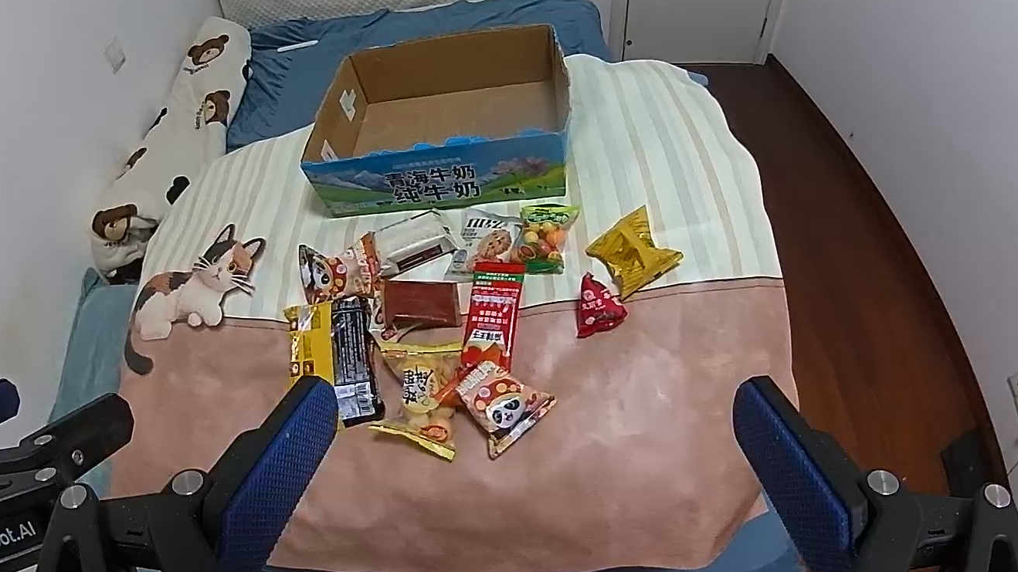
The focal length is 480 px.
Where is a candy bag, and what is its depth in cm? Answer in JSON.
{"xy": [544, 225], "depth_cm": 57.4}
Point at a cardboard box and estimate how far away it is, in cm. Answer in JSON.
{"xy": [450, 120], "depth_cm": 71.0}
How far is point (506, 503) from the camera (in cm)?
41.9
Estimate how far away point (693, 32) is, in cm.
204.9
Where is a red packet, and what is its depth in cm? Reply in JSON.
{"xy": [600, 309], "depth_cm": 50.5}
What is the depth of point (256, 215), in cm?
62.0
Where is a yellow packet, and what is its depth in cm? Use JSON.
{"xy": [626, 249], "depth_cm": 53.6}
